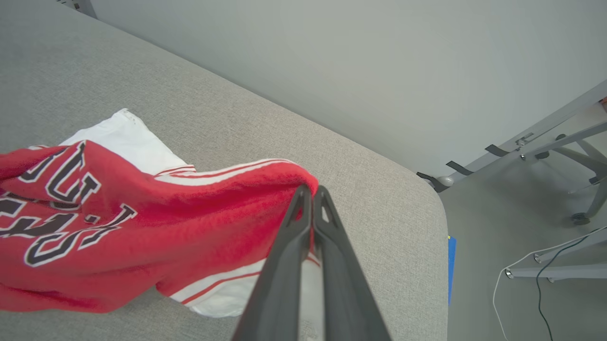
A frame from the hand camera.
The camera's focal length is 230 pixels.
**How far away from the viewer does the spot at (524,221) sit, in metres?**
Somewhere near 1.105m.

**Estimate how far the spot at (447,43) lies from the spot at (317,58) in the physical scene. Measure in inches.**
I get 9.9in.

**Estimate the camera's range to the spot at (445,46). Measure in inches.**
Its depth is about 15.7in.

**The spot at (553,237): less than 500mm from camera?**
nope

